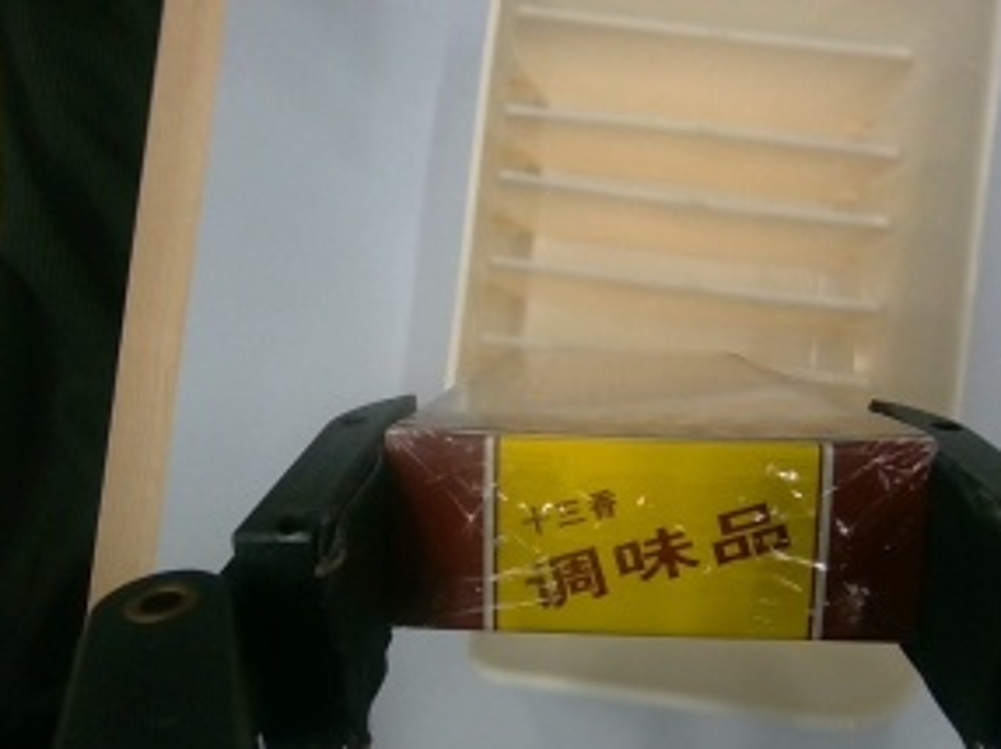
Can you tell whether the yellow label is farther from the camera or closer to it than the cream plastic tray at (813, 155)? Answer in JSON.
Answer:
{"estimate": "closer"}
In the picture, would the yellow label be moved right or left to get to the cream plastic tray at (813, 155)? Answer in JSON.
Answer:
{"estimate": "right"}
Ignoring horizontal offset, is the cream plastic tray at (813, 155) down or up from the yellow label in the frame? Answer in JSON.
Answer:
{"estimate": "up"}
